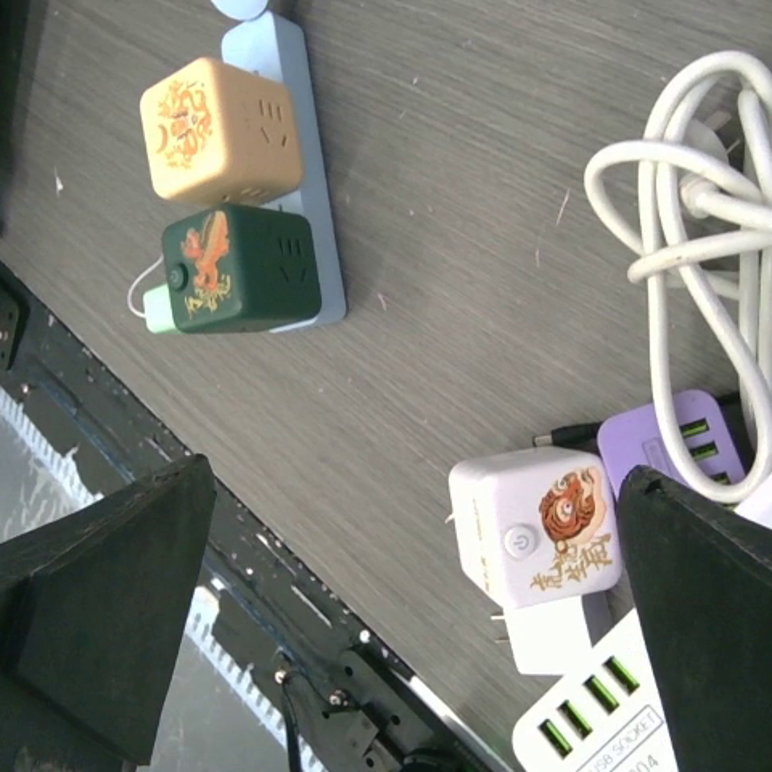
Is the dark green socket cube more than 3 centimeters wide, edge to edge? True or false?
True
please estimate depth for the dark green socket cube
Approx. 32.7 centimeters
